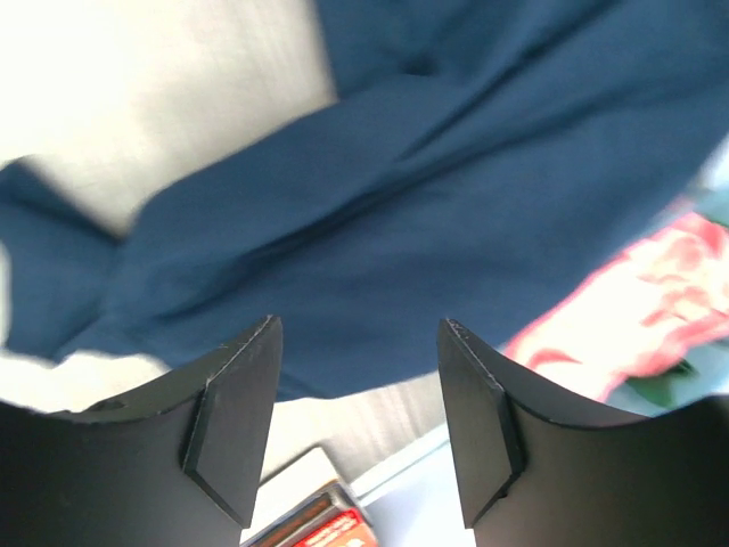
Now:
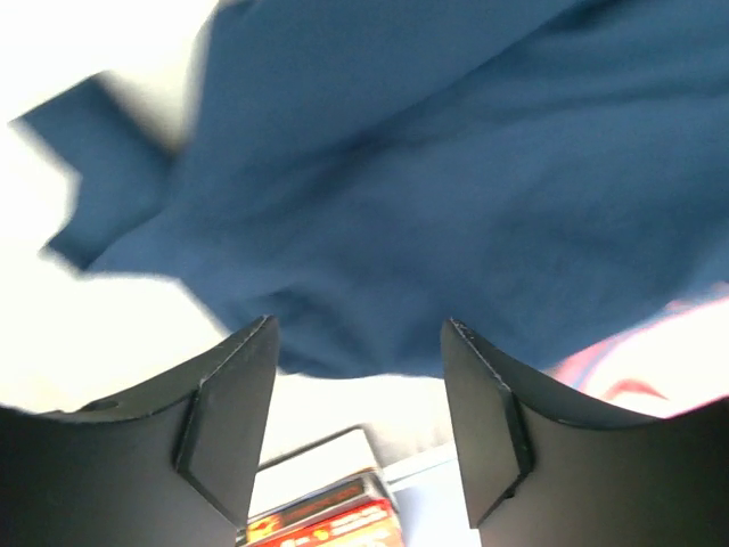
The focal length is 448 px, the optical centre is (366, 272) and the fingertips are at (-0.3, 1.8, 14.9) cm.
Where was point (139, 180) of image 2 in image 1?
[92, 265]
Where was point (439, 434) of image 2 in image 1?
[395, 439]
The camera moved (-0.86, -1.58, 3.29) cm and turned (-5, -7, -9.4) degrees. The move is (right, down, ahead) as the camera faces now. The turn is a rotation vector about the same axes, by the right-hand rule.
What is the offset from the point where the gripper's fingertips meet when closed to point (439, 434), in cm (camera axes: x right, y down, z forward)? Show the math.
Same point in image 1: (395, 439)
Lens distortion: small
Corrected for the turn = (395, 439) rotated by (5, 7, 9.4) degrees = (425, 404)
Disparity in y = 404 - 434 = -30 px
Pixels from centre = 404 - 272 = 132 px
Depth = (focal length * move down - pixels from centre * move ahead) / disparity = (448 * (-1.58) - 132 * 3.29) / (-30) = (-707.84 - 434.28) / (-30) = -1142.12 / (-30) = 38.1 cm
Right of the camera = (x - centre x) * depth / focal length = (439 - 366) * 38.1 / 448 = 6.2 cm
Down from the camera = (y - centre y) * depth / focal length = (434 - 272) * 38.1 / 448 = 13.8 cm
Offset = (right, down, depth) - fingertips = (6.2, 13.8, 38.1) - (-0.3, 1.8, 14.9) = (6.5, 12.0, 23.2) cm
Is that point where the fingertips would close? no
